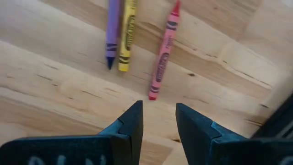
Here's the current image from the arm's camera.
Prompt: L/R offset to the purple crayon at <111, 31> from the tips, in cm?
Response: Estimate: 4.2 centimeters to the left.

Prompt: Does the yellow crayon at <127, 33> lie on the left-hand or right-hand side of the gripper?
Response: Left!

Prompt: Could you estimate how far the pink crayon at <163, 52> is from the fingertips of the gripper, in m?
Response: Estimated at 0.052 meters.

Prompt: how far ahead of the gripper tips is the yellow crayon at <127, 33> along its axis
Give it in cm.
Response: 3.5 centimeters.

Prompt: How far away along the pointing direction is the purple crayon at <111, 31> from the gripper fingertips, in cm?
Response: Around 3.5 centimeters to go.

